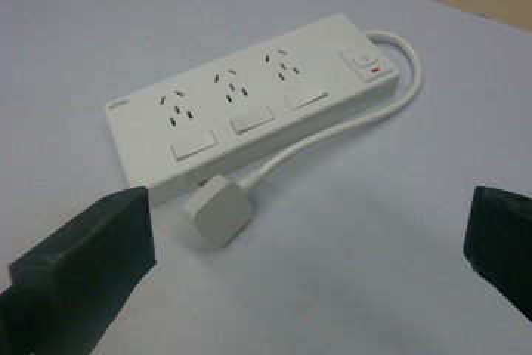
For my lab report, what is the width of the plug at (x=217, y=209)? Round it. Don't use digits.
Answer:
four centimetres
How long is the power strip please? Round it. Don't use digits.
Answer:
twenty-one centimetres
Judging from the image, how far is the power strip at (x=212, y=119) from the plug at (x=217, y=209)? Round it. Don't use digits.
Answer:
seven centimetres
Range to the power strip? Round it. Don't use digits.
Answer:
twenty-three centimetres
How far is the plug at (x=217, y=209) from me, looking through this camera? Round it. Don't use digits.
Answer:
nineteen centimetres
